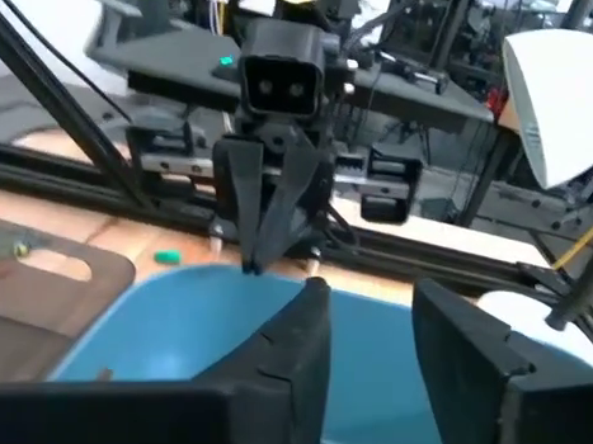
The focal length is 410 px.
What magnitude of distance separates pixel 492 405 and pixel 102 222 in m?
0.454

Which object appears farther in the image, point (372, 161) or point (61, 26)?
point (61, 26)

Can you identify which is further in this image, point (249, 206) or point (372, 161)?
point (372, 161)

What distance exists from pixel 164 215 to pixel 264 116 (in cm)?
24.5

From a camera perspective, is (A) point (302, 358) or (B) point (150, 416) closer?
(B) point (150, 416)

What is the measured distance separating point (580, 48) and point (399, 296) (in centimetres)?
27.9

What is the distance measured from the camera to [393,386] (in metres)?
0.250

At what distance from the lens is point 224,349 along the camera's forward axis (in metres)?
0.242

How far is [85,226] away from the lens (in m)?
0.441

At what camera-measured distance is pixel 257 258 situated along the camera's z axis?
0.698 ft

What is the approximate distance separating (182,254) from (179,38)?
85.0 centimetres

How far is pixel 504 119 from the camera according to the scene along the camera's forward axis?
1.952 metres

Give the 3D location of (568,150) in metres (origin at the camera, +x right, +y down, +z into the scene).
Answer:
(0.207, -0.055, 0.292)

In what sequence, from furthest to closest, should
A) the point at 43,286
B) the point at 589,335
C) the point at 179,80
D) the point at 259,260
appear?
the point at 179,80, the point at 589,335, the point at 43,286, the point at 259,260

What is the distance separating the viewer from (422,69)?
0.914 metres

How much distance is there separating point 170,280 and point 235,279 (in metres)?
0.033

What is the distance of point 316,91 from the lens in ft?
0.782

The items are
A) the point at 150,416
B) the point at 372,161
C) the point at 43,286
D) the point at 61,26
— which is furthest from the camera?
the point at 61,26

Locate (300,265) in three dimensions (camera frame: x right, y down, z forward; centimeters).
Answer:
(0.5, 4.7, 44.8)

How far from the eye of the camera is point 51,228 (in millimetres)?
427

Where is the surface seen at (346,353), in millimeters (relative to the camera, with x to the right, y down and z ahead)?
(30, 78, 244)

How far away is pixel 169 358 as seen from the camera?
228mm

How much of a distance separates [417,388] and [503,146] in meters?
2.320
